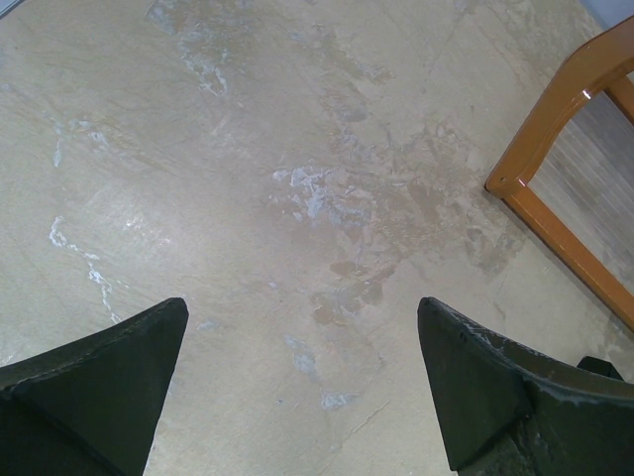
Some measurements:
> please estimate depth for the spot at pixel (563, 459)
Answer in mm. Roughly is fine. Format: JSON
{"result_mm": 62}
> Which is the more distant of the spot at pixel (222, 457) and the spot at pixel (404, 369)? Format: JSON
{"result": "spot at pixel (404, 369)"}
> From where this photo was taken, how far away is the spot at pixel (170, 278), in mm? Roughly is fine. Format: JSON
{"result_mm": 254}
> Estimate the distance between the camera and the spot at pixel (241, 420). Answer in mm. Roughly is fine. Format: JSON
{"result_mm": 262}
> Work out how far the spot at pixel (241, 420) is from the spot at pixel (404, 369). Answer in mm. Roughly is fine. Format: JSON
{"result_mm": 128}
